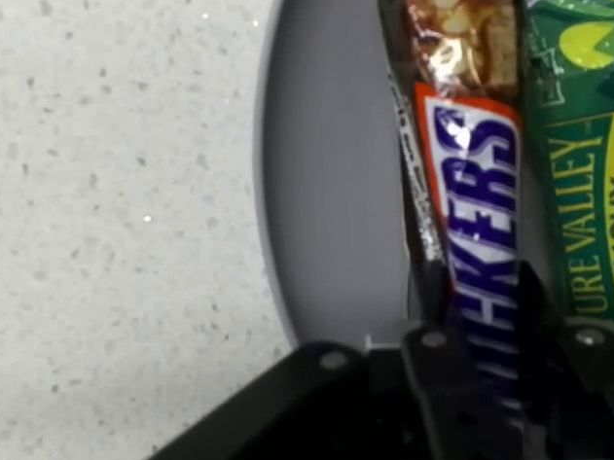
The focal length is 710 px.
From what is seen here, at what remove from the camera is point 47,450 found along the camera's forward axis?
0.684ft

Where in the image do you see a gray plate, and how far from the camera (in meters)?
[339, 210], 0.189 meters

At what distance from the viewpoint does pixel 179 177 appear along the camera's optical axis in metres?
0.195

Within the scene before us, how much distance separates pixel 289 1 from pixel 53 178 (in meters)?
0.080

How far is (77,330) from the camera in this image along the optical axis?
203mm

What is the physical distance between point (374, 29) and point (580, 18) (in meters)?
0.051

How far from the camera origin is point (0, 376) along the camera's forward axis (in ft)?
0.674

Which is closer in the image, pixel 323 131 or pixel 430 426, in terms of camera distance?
pixel 430 426

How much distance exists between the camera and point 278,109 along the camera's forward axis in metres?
0.177

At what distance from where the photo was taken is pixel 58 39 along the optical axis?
0.626 ft

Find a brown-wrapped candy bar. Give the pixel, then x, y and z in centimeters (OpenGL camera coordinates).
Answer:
[464,152], at (3.1, 1.5, -14.0)

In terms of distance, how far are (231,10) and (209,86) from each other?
21 millimetres

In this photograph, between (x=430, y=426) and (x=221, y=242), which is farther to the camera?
(x=221, y=242)

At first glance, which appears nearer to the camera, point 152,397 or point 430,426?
point 430,426

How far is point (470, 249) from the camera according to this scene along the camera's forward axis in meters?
0.143

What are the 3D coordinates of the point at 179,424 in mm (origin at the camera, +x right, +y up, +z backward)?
(-36, -56, -206)

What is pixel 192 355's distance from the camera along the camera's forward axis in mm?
203

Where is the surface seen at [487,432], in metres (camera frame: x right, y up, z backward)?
(0.024, -0.026, -0.092)

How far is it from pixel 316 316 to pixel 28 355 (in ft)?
0.273
